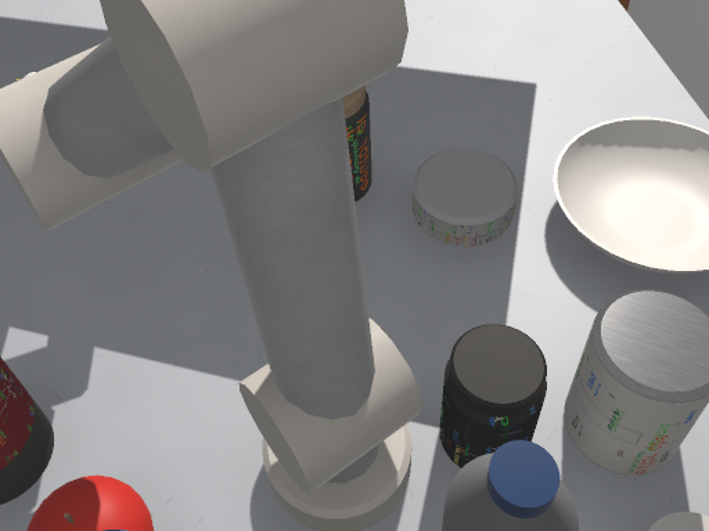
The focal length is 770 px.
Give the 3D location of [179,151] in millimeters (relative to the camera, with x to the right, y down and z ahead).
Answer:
(-63, -41, 274)

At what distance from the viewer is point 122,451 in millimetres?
541

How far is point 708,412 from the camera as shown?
54.3 centimetres

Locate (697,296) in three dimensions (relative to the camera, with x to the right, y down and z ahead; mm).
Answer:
(258, 23, 598)

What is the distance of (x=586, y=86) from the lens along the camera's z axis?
744 millimetres

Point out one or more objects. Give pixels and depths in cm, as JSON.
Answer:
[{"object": "jar", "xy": [490, 392], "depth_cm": 44.7}, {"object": "can", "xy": [643, 380], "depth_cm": 43.7}]

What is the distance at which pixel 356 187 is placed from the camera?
2.123 ft

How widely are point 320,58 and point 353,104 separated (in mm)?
341

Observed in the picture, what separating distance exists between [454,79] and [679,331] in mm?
386

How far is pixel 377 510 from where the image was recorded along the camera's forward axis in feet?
1.598

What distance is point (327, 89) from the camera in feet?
0.838

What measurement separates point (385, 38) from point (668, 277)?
0.432 m

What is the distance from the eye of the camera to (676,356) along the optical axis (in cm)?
44.5

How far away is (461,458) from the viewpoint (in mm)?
508
